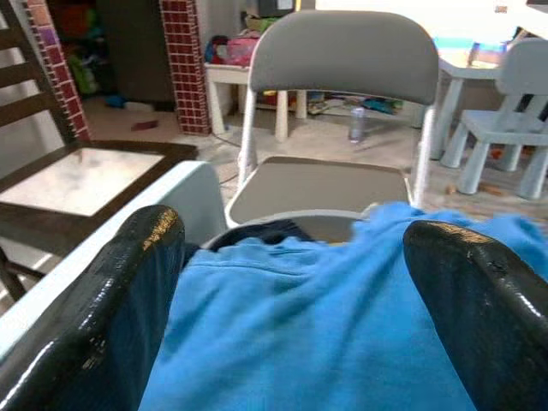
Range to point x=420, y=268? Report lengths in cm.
9.7
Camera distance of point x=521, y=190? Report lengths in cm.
142.5
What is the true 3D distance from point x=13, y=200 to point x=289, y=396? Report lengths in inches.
33.1
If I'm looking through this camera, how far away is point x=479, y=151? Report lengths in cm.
137.0
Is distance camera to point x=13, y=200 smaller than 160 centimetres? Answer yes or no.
Yes.
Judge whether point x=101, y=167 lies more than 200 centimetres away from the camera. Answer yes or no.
No.
